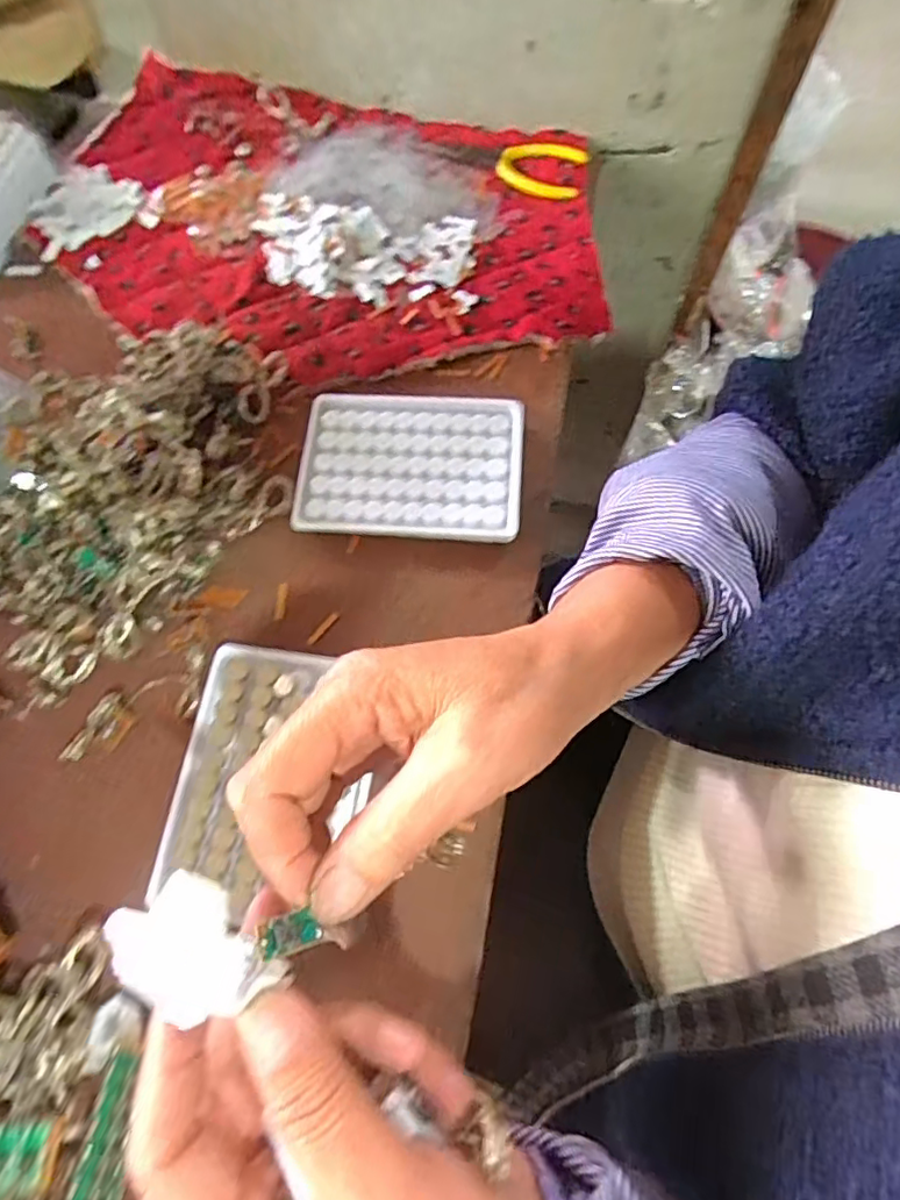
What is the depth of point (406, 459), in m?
0.389
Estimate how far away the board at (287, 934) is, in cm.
18.8
